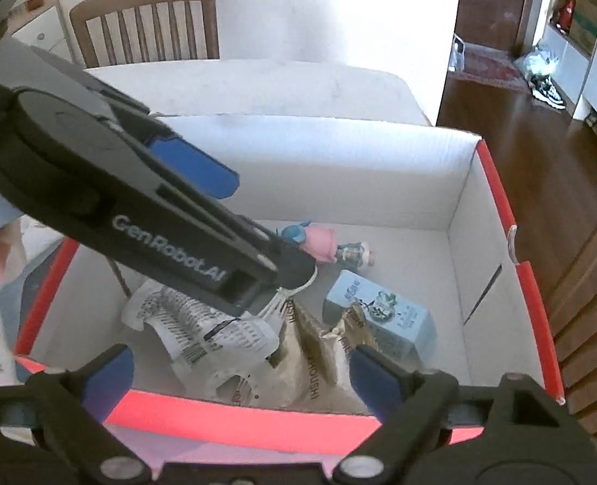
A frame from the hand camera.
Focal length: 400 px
is there a golden foil bag here
Return JSON.

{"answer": true}

What distance separates the surface at <583, 290> from the camera? In inches, please. No need to be exact. Return JSON.

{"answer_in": 22}

So how far away from us is the light blue carton in this picture? In inches, please. No need to be exact. Return JSON.

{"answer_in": 10}

Do you see a printed plastic pouch anywhere? Return JSON.

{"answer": true}

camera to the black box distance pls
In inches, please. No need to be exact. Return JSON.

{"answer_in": null}

